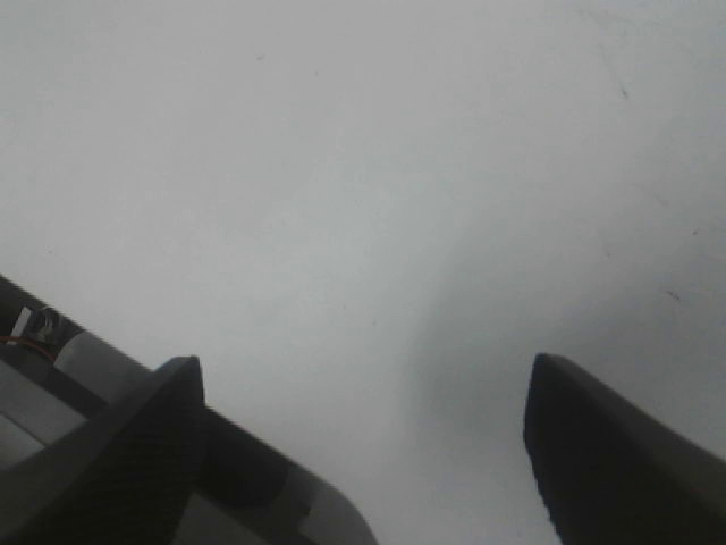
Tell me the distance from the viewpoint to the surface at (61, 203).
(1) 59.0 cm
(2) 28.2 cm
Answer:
2
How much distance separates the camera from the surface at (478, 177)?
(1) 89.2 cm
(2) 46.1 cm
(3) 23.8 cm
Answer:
3
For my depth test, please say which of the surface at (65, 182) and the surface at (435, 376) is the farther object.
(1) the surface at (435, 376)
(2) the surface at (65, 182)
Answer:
2
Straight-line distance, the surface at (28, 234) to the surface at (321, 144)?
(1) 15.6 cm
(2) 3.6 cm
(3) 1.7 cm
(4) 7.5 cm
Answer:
1
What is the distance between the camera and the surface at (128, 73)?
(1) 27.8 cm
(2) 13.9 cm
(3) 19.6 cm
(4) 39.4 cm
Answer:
1
